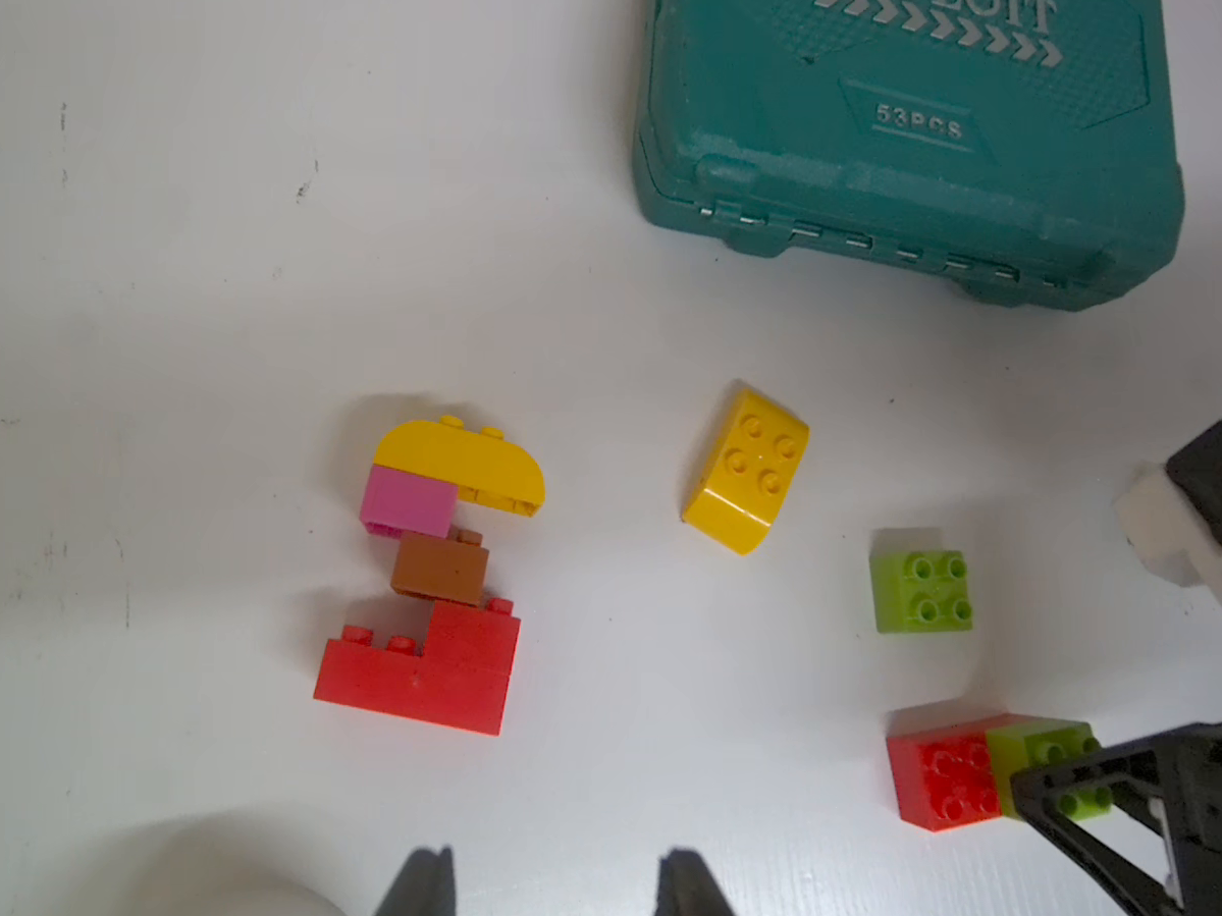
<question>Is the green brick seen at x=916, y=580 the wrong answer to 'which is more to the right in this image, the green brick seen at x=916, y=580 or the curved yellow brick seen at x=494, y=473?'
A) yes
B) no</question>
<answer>B) no</answer>
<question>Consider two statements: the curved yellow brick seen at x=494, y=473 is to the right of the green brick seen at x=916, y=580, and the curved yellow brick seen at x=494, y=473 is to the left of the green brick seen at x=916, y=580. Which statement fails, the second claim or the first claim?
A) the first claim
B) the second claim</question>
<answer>A) the first claim</answer>
